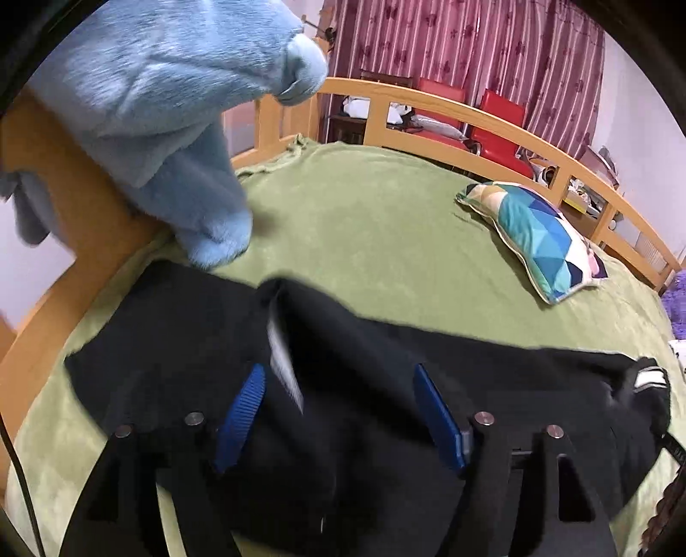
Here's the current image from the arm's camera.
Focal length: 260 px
Q1. Find the patterned pillow and give the pixel.
A1. <540, 240>

Q2. Does this frame include the wooden rail?
A2. Yes.

Q3. Which lies at the greater depth: the spot at pixel <455, 363> or the spot at pixel <450, 175>?
A3. The spot at pixel <450, 175>.

Q4. Please estimate how far the spot at pixel <529, 241> lies from the spot at pixel <406, 121>. Use centimetres.
A4. ~141.2 centimetres.

